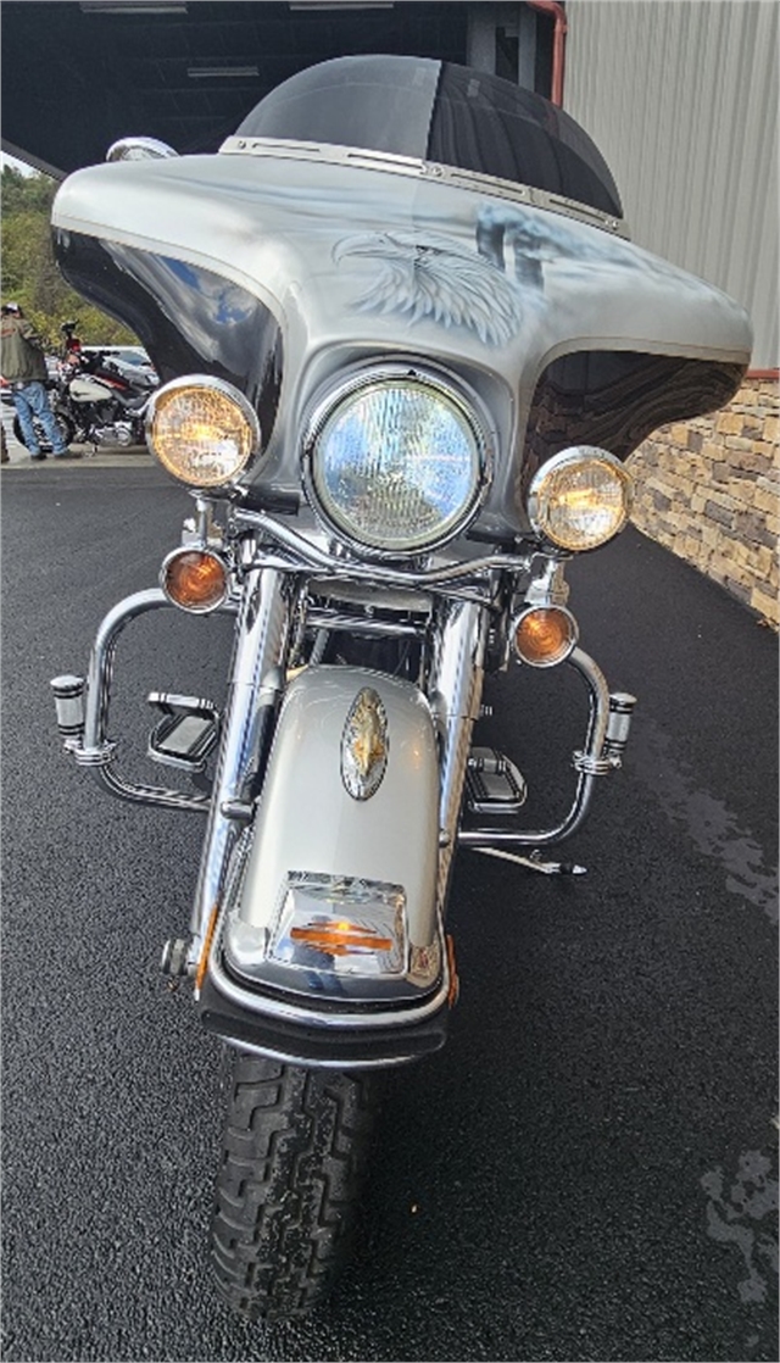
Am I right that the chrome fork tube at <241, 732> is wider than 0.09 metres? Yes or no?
No
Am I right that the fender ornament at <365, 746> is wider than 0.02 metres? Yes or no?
Yes
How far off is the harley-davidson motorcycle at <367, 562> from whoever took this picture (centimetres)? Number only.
127.0
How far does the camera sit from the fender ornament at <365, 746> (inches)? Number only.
45.6
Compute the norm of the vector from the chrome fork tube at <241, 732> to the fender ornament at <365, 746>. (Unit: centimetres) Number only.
21.2
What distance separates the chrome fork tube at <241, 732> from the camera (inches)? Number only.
51.6
